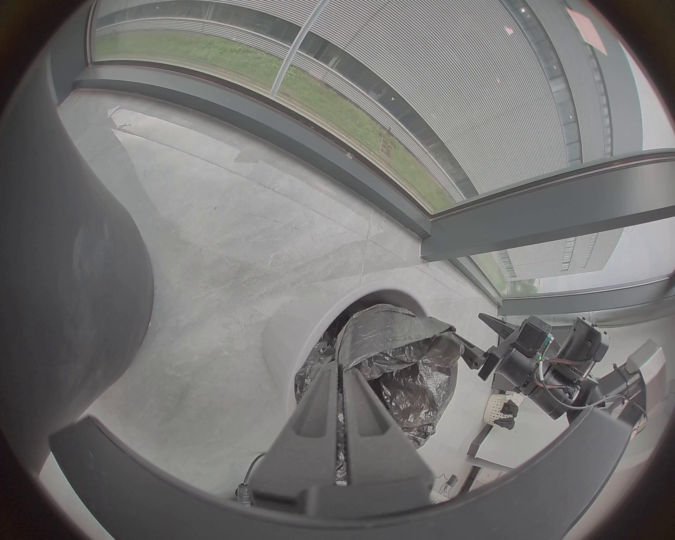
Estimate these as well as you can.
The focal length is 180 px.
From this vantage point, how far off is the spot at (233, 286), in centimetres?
Looks like 30.4 centimetres.
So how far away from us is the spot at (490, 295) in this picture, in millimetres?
The camera is 1058 millimetres from the spot at (490, 295).
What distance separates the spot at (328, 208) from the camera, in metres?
Its depth is about 0.432 metres.
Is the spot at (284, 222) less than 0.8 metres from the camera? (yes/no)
yes
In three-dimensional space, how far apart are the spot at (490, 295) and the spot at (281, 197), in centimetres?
About 142.6 centimetres.
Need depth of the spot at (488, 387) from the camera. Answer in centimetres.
Its depth is about 118.7 centimetres.
